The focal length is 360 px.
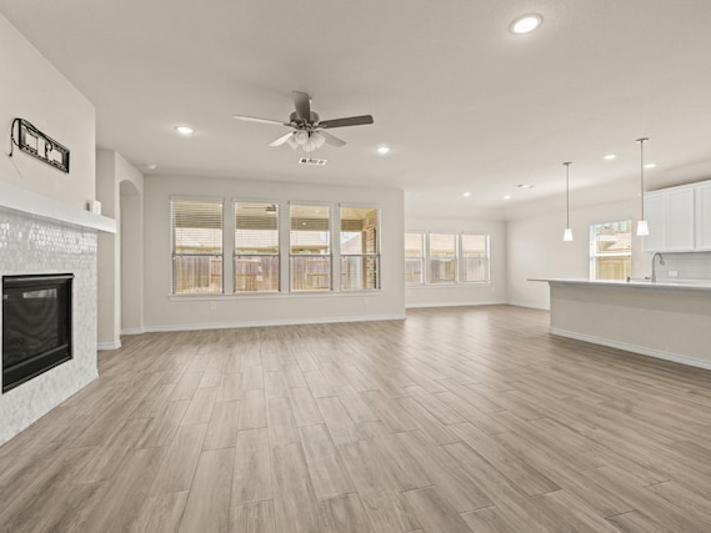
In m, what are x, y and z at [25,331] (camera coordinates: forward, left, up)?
(2.72, 2.49, -0.49)

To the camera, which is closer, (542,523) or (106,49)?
(542,523)

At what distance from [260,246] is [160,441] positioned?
5022 millimetres

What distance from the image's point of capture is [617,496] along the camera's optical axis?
1.78 m

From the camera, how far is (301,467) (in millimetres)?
2078

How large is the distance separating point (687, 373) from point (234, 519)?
463 cm

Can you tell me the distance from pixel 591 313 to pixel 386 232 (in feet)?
13.3

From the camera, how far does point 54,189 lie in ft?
10.2

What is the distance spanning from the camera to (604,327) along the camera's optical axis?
5.21 metres

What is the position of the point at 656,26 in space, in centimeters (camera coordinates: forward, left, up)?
(252, -211, 168)

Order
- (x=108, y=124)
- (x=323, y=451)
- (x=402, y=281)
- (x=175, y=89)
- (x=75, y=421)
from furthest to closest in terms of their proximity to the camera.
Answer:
1. (x=402, y=281)
2. (x=108, y=124)
3. (x=175, y=89)
4. (x=75, y=421)
5. (x=323, y=451)

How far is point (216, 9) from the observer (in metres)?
2.36

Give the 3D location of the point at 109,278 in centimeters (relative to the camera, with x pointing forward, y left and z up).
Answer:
(505, 346, -17)

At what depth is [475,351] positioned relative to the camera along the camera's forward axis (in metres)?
4.87

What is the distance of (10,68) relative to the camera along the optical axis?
253cm

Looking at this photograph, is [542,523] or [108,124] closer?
[542,523]

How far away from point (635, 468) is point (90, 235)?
194 inches

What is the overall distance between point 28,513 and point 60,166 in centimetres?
272

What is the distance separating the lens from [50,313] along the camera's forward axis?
10.1 ft

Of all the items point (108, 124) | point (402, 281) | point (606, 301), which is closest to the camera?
point (108, 124)

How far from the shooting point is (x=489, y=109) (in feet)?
12.7

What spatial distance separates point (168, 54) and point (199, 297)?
4.75 meters
